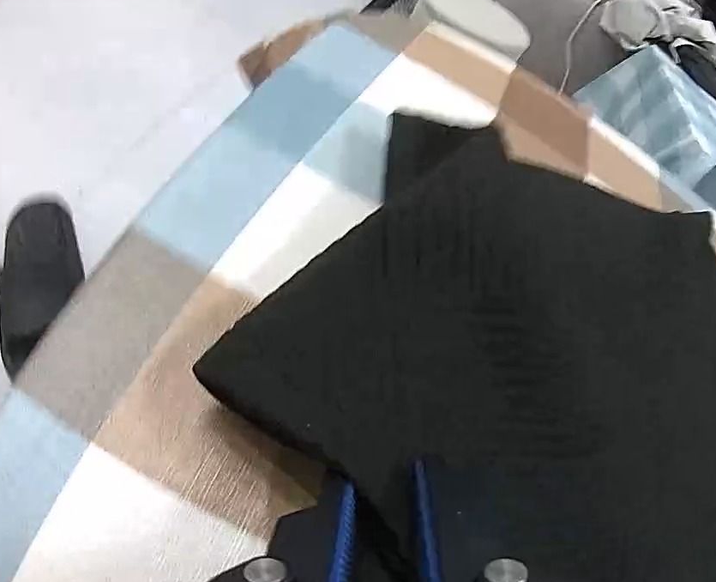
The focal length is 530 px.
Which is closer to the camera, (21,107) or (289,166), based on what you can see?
(289,166)

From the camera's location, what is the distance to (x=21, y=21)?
3.628ft

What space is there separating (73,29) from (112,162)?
58.1 cm

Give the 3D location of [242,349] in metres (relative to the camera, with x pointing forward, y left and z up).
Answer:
(0.146, 0.033, -0.016)

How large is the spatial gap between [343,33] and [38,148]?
86.4 centimetres

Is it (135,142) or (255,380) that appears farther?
(135,142)

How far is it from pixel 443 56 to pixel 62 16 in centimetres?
136.6

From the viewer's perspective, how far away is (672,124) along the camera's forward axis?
3.365ft

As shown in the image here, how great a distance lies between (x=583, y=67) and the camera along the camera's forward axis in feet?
4.993

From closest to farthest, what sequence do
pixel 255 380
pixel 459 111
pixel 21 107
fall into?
pixel 255 380, pixel 459 111, pixel 21 107

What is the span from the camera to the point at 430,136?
249 millimetres

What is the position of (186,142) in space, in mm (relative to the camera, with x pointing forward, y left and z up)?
(1040, 359, 315)

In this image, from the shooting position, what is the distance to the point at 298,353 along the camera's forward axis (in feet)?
0.493

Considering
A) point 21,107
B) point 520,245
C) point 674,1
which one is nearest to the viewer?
point 520,245

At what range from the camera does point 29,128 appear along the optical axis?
0.914m

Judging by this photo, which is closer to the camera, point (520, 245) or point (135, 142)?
point (520, 245)

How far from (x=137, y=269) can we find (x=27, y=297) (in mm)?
627

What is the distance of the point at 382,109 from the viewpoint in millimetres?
270

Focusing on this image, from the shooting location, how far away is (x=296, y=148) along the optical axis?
227 mm

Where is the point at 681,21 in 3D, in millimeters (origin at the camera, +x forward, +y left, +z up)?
(1248, -971, 858)

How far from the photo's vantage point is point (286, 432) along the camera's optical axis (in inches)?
5.32

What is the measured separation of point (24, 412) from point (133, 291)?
0.175 ft

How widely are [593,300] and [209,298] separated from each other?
15.1 cm
